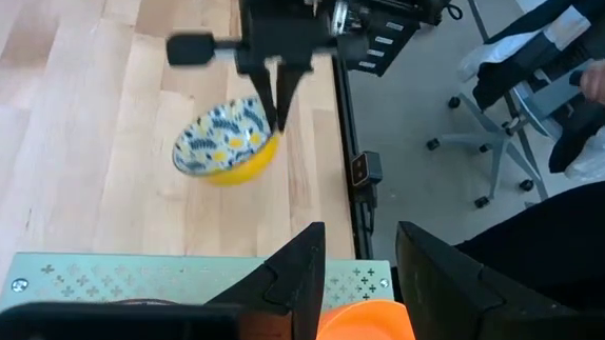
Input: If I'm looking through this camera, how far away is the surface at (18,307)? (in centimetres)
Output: 3.6 centimetres
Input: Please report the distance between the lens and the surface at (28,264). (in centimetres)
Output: 26.2 centimetres
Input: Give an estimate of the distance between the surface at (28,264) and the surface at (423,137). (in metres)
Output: 1.855 metres
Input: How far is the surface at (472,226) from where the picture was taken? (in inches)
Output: 67.2 inches
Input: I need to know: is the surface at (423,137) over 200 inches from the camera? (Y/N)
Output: N
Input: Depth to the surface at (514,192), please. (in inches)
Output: 75.6 inches
